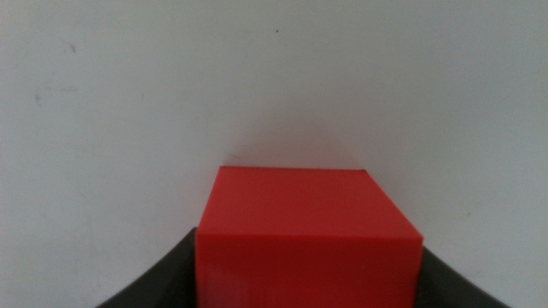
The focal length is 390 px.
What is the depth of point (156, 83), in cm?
12.3
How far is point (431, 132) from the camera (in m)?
0.131
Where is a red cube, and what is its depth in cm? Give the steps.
Location: (305, 235)
Edge pixels: (195, 236), (421, 236)
Apparent span = 421 − 195 = 226 px
Physical span ≈ 5.3 cm
Depth = focal length × physical span ÷ apparent span = 390 × 5.3 ÷ 226 = 9.1 cm
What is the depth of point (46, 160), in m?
0.132
